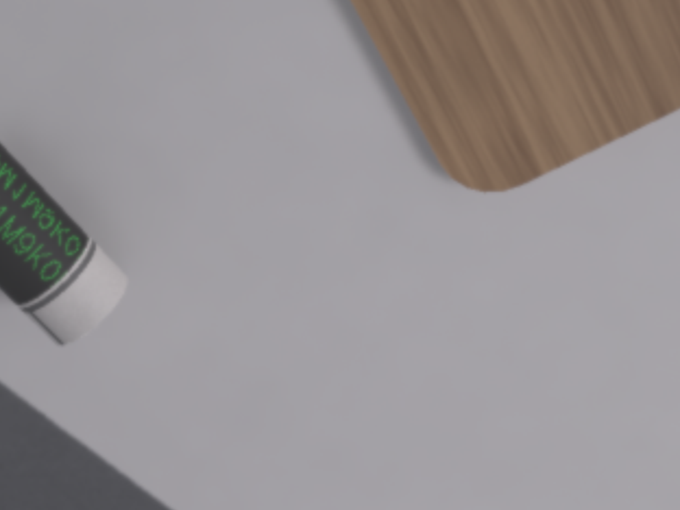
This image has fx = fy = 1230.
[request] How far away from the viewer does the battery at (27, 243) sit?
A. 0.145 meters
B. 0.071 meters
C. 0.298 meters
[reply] C. 0.298 meters
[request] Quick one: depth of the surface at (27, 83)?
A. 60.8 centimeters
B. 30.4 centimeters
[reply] B. 30.4 centimeters
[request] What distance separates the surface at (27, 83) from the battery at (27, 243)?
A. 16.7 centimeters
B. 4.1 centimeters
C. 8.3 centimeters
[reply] B. 4.1 centimeters
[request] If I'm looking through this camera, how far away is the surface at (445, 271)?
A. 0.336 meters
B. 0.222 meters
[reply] A. 0.336 meters
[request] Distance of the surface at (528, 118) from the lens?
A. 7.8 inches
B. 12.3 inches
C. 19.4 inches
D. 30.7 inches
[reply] B. 12.3 inches
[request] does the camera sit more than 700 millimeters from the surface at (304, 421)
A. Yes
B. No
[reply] B. No
